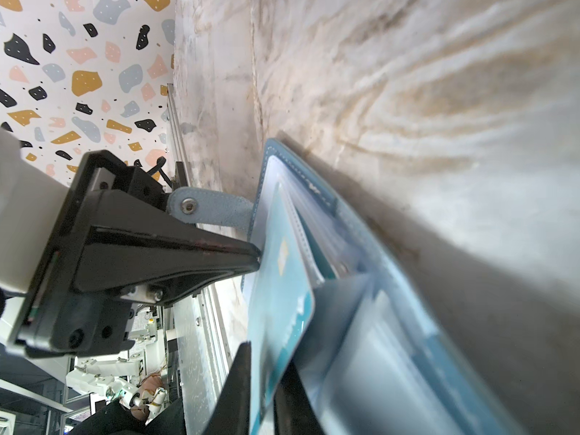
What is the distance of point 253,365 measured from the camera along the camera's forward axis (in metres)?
0.095

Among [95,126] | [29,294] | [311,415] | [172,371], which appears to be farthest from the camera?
[172,371]

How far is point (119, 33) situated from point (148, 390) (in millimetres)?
940

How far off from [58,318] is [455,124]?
0.150 m

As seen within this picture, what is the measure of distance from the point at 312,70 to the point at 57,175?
0.718m

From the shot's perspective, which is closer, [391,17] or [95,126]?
[391,17]

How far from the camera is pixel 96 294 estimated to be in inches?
4.09

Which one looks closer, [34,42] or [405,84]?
[405,84]

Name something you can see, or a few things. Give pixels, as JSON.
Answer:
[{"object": "teal credit card", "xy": [281, 286]}]

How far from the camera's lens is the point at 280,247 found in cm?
9.0

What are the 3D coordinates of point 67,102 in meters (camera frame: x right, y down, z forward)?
(-0.446, -0.216, 0.435)

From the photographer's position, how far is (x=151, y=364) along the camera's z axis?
0.814m

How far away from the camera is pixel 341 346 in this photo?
0.079 metres

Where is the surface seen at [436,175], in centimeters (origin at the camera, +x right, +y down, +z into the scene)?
(3.4, -0.9, 6.2)

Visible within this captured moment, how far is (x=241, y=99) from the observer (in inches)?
6.19

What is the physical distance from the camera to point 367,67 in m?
0.075

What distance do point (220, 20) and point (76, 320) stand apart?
21.0cm

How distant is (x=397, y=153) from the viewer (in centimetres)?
6.9
